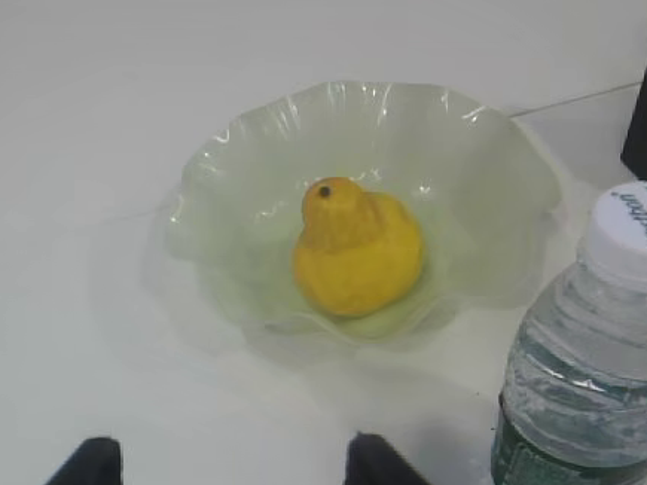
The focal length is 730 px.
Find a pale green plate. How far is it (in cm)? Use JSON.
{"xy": [420, 142], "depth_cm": 48.1}
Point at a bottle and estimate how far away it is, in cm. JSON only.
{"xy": [598, 375], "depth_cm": 24.6}
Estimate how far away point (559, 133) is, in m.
0.511
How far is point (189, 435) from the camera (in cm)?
40.1
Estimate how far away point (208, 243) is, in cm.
45.2
